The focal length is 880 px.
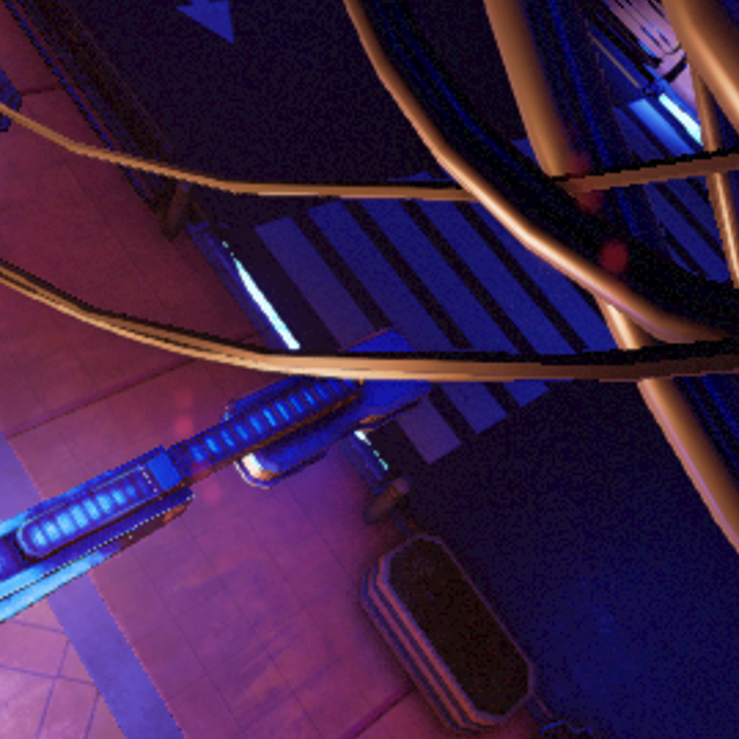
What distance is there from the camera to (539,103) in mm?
2009

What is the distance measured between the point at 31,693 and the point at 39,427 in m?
3.03

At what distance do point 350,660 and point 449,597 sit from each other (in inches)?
54.3

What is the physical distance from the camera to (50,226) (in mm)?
11961

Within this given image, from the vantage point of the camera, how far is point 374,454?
1205 cm

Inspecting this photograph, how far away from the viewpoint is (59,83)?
43.9 feet

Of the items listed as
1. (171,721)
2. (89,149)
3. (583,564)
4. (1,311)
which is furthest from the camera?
(583,564)

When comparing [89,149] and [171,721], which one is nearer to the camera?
[89,149]

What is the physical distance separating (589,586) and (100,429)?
7.04m

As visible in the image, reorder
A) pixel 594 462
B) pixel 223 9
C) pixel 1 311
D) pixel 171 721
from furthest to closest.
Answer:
pixel 223 9, pixel 594 462, pixel 1 311, pixel 171 721

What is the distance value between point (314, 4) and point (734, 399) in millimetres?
17038

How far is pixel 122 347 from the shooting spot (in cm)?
1141

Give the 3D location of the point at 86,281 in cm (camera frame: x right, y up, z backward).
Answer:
(-378, 118, -1173)

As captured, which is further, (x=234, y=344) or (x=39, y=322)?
(x=39, y=322)

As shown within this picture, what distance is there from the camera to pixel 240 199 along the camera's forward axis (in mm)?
13826

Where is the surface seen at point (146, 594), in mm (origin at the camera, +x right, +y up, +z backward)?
(-2495, -2519, -9902)

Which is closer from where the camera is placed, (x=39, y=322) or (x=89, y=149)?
(x=89, y=149)

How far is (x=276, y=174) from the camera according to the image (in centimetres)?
1441

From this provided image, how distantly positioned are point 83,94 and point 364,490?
747cm

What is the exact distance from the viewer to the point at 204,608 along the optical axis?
10071 mm

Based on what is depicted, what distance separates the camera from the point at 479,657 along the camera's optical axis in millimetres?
10219

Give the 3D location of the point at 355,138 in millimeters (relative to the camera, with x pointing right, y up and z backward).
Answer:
(-244, 4136, -15647)

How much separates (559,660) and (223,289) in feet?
22.4
